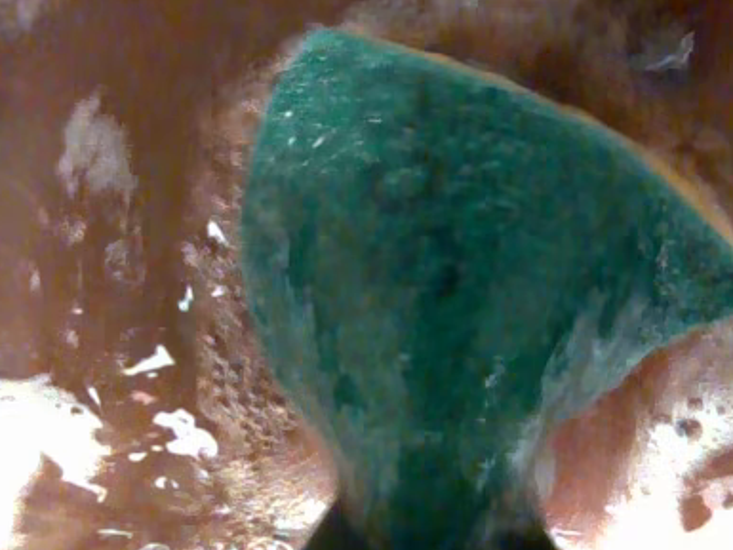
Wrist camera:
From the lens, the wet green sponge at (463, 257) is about 0.08 meters away.
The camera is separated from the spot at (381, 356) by 0.08 meters.
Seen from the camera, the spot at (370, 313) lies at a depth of 0.08 meters.
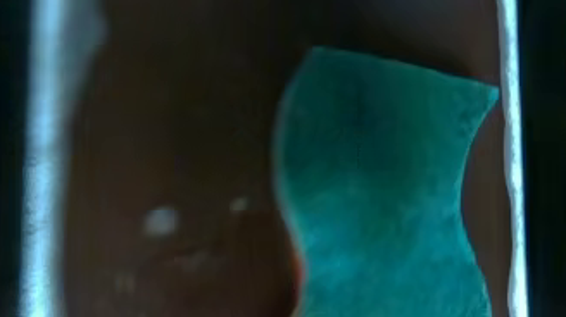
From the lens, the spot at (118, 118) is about 0.20 meters away.
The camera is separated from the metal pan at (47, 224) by 0.20 meters.
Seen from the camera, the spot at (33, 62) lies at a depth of 0.20 meters.
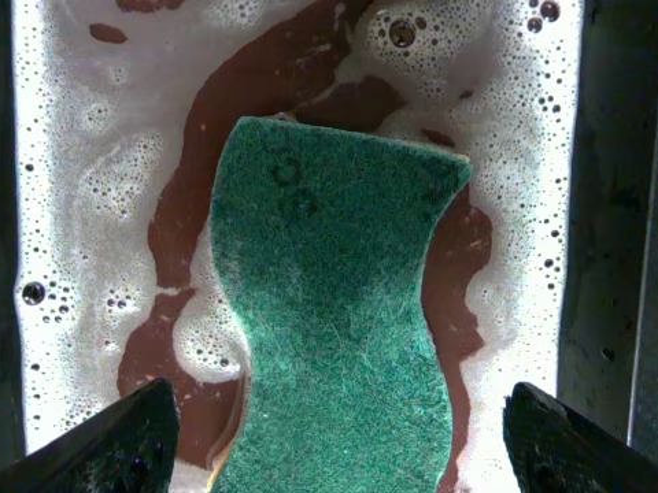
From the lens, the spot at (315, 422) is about 0.13 meters away.
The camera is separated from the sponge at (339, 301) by 0.12 meters.
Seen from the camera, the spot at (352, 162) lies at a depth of 0.12 meters.
